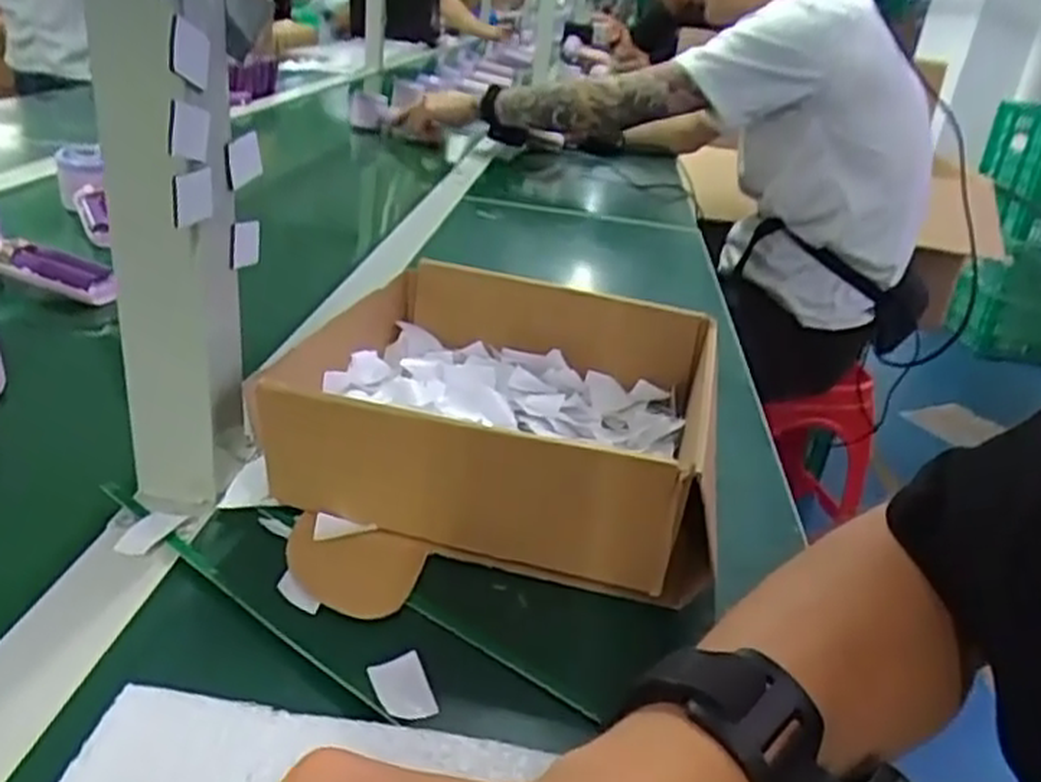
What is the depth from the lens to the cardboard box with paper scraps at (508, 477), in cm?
47.4
